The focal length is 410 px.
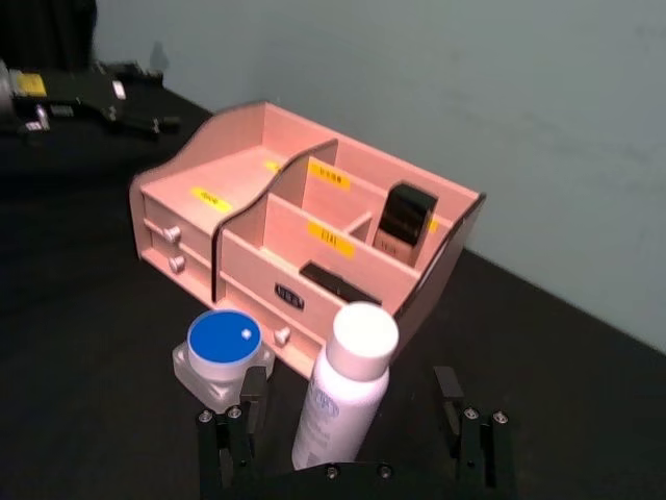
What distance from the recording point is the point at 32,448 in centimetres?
27.1

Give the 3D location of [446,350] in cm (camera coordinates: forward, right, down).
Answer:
(40.3, 11.5, 9.9)

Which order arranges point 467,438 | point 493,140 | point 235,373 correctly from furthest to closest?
point 493,140 → point 235,373 → point 467,438

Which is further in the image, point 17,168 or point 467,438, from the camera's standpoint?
point 17,168

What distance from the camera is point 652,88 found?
15.39 inches

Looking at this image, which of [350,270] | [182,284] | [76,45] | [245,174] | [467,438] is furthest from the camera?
[76,45]

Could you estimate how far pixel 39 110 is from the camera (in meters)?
0.389

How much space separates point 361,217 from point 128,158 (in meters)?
0.400

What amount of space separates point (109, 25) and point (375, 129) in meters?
0.715

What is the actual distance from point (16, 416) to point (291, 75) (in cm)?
56.2

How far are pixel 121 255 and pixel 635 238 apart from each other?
1.834 ft

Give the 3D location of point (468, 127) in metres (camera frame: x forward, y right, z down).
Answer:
(0.514, 0.175, -0.154)

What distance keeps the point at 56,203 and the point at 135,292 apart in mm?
187

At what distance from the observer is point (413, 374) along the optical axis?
373 mm

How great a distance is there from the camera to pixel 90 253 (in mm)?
423

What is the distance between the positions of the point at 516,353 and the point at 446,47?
36.2 cm

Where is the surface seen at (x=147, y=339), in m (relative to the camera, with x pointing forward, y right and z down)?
(0.352, -0.158, 0.077)

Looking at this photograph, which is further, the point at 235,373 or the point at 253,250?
the point at 253,250

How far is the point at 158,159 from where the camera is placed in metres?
0.611

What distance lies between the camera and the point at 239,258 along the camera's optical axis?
1.142ft

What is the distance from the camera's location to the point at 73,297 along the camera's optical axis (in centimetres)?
37.4

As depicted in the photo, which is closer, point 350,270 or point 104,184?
point 350,270

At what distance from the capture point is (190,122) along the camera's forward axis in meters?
0.745
